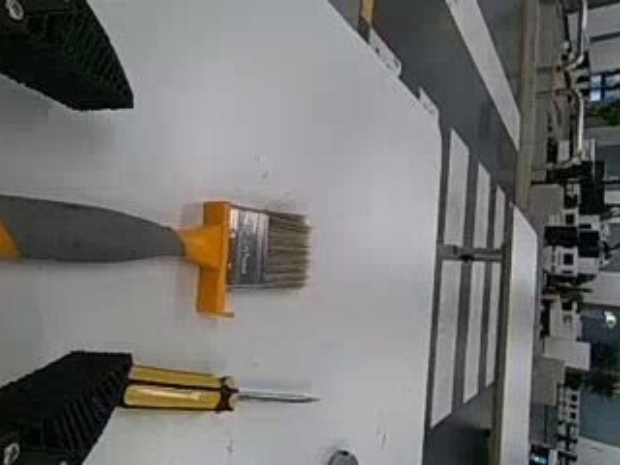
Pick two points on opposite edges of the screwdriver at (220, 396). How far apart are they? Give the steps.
Actual size ≈ 1.7 cm
Endpoints: (220, 410), (222, 378)
Size in pixels = √((222 - 220)² + (410 - 378)²) = 32 px
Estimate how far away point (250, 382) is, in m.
0.275
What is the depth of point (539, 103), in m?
6.903
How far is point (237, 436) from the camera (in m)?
0.264
